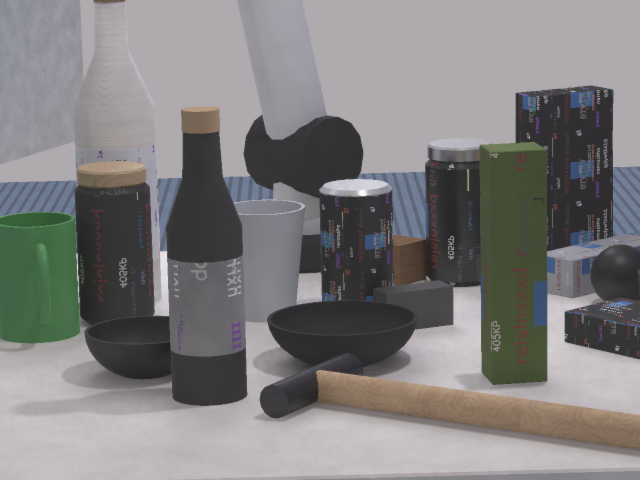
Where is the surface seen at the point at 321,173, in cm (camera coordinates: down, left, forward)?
(-6.6, -0.1, 220.5)

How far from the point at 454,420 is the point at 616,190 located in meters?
4.583

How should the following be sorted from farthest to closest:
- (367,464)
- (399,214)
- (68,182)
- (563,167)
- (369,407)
(68,182), (399,214), (563,167), (369,407), (367,464)

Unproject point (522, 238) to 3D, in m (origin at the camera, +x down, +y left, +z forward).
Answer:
(-0.001, -0.161, 1.771)

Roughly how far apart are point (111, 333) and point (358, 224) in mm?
252

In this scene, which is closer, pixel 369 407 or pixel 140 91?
pixel 369 407

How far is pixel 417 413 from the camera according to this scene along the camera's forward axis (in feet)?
5.560

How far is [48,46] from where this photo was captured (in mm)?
7096

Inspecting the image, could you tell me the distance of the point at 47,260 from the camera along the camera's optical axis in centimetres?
192.1

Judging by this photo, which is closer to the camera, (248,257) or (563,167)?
(248,257)

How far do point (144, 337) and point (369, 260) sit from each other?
0.227 m

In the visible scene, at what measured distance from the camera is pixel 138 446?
5.402ft

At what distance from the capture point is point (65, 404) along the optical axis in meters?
1.764

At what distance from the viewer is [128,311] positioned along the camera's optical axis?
2.006 meters

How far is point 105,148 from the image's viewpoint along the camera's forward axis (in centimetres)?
205.7

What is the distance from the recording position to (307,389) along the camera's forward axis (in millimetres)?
1725

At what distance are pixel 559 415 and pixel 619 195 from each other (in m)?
4.546
